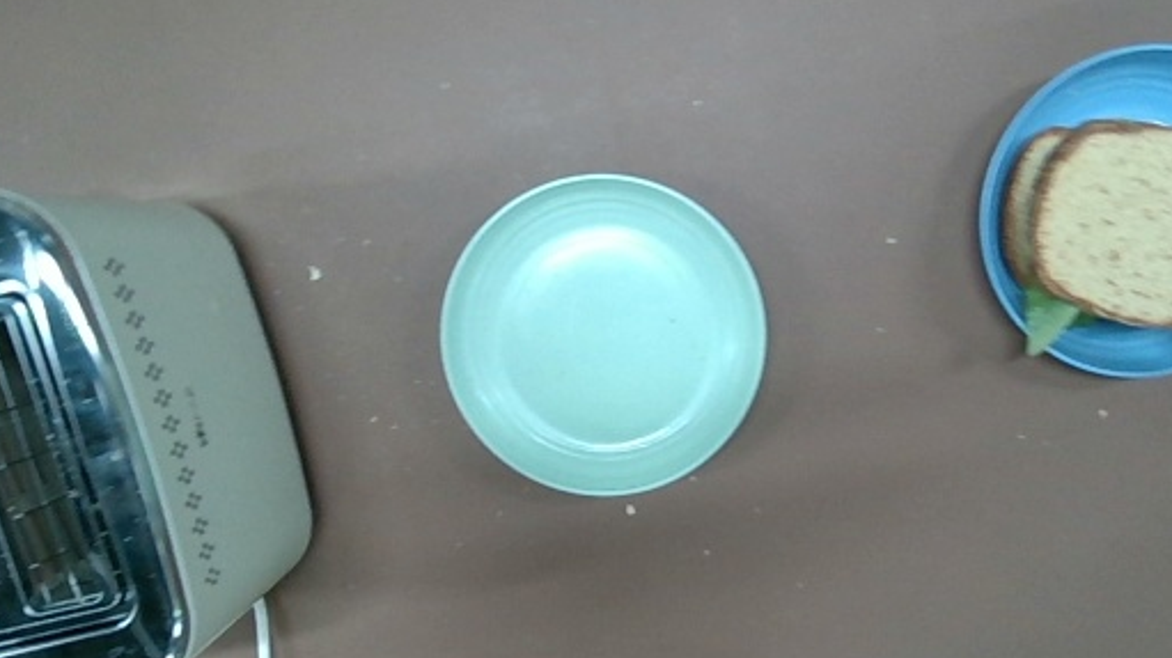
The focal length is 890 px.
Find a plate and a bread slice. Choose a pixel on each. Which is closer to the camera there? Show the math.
Plate: at (602, 306), depth: about 56.2 cm
Bread slice: at (1163, 225), depth: about 49.8 cm
Comparison: 49.8 < 56.2
Answer: bread slice
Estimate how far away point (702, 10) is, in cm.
54.2
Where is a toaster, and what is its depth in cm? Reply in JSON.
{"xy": [104, 500], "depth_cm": 40.2}
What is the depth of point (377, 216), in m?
0.563
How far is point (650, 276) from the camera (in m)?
0.558
